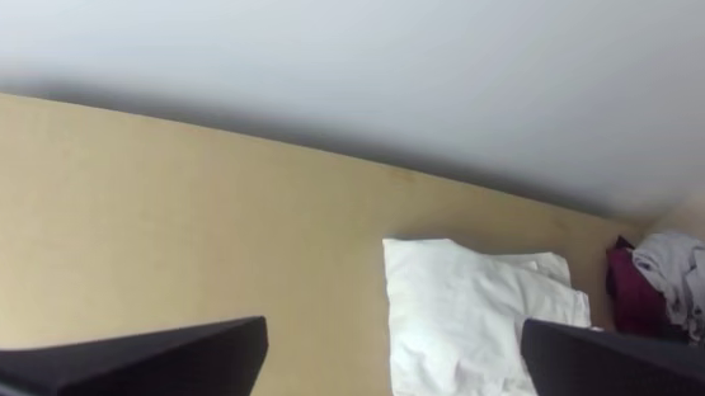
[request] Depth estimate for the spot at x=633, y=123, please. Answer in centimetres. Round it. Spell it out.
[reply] seventy-one centimetres
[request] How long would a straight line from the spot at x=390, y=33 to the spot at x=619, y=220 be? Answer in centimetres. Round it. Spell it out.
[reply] eighty-five centimetres
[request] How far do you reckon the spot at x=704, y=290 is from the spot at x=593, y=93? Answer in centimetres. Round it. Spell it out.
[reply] thirty-nine centimetres
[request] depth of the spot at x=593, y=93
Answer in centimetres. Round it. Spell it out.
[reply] sixty-five centimetres
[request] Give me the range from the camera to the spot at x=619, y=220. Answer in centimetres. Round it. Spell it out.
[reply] one hundred two centimetres
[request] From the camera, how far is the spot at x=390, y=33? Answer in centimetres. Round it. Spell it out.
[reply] fifty-six centimetres
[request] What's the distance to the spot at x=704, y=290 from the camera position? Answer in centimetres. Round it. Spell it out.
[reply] fifty-four centimetres
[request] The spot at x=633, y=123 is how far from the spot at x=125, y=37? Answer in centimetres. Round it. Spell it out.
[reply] eighty-eight centimetres
